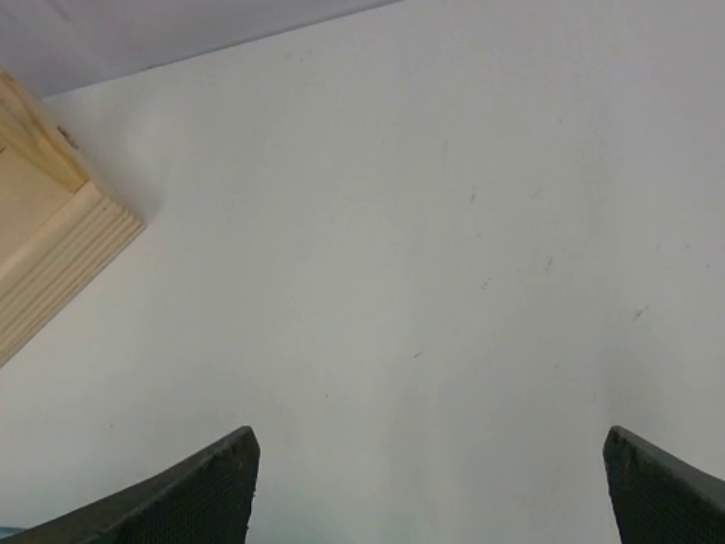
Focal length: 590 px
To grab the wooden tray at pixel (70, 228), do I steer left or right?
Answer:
left
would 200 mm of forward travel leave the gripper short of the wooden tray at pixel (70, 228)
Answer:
yes
